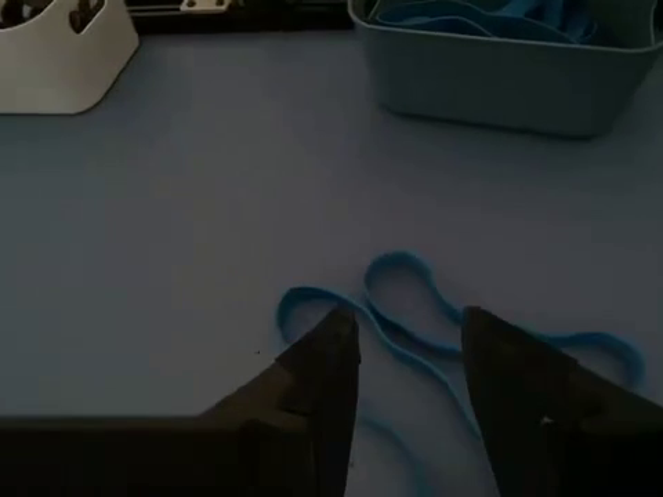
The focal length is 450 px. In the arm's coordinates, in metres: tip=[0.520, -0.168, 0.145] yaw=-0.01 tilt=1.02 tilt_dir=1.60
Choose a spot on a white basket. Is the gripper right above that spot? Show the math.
White basket: pixel (36, 68)
Going straight down, the gripper lands at: (412, 462)
Offset right in the image ≈ -0.280 m
Offset up in the image ≈ 0.276 m
Image right, in the arm's axes = (cos(yaw), sin(yaw)) = (cos(-0.01), sin(-0.01)) = (1.000, -0.010)
Image up, in the arm's axes = (-sin(yaw), cos(yaw)) = (0.010, 1.000)
Move = offset right × image right + offset up × image up = -0.280 × (1.000, -0.010) + 0.276 × (0.010, 1.000) = (-0.277, 0.279) m
Goal = tip + move = (0.520, -0.168) + (-0.277, 0.279) = (0.243, 0.111) m
Distance to move = √((-0.277)² + 0.279²) = 0.393 m
Lined up (within 0.02 m)? 0.393 ≥ 0.02, so no
